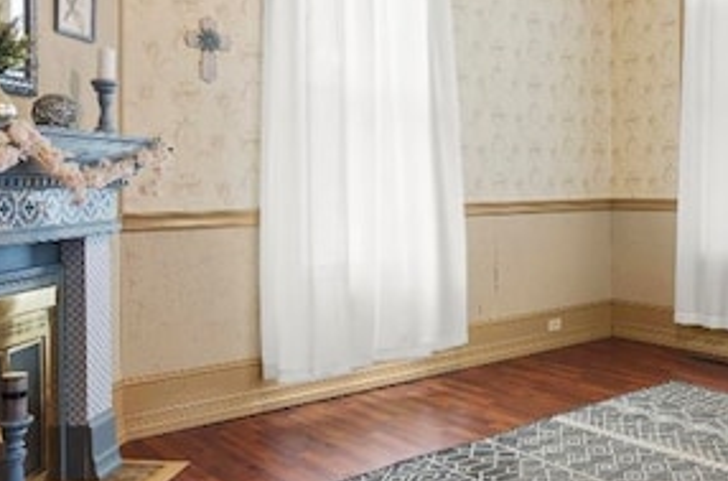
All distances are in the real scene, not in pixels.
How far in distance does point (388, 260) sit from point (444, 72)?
118cm

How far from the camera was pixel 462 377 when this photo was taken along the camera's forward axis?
4.79 meters

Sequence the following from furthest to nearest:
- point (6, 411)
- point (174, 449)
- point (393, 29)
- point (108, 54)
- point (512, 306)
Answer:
point (512, 306) > point (393, 29) > point (174, 449) > point (108, 54) > point (6, 411)

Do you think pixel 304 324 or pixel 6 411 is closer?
pixel 6 411

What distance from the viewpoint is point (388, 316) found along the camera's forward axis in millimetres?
4484

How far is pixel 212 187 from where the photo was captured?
410 cm

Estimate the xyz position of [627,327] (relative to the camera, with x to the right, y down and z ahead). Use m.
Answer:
(1.98, 0.66, 5.65)

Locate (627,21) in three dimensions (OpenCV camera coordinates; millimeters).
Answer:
(1944, -1627, 5519)

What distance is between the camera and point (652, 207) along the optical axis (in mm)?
5396

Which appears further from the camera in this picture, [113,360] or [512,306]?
[512,306]

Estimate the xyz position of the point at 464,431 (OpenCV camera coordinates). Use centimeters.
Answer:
(49, 92, 376)

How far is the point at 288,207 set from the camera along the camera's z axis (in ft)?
13.7

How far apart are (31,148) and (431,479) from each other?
1.82 meters

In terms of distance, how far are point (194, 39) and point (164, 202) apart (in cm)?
80

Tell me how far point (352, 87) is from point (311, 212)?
721mm

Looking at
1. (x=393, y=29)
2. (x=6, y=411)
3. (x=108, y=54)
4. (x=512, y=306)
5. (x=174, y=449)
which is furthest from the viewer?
(x=512, y=306)

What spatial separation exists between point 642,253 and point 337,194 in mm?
2510

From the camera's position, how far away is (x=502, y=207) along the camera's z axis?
5.18 meters

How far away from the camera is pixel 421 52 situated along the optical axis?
15.0 ft

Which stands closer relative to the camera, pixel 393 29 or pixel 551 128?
pixel 393 29

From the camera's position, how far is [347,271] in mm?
4285

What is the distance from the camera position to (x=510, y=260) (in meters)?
5.24

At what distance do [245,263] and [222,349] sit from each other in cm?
45
